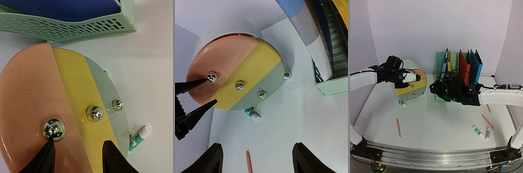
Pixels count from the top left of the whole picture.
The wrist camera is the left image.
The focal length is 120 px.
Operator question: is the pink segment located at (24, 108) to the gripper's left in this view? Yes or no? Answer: yes
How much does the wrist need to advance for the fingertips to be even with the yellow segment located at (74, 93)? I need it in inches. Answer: ~2.8 in
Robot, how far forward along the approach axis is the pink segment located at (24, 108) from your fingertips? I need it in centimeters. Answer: ~2.1 cm
